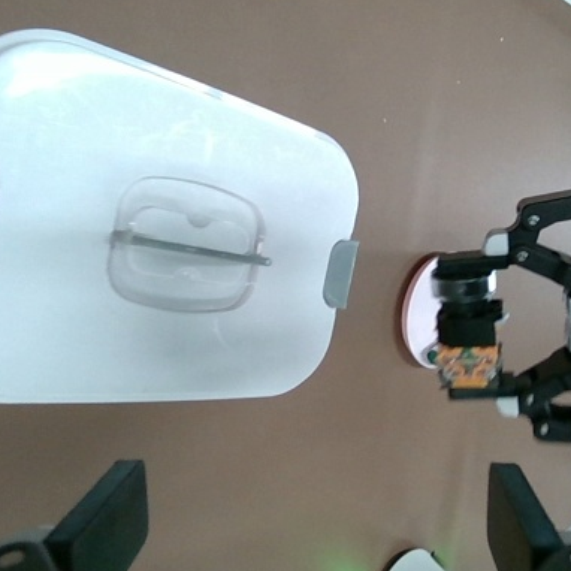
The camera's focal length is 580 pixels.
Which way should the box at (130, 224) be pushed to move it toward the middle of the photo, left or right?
right
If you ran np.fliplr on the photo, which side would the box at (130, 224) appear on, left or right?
right
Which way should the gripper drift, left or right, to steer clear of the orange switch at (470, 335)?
left
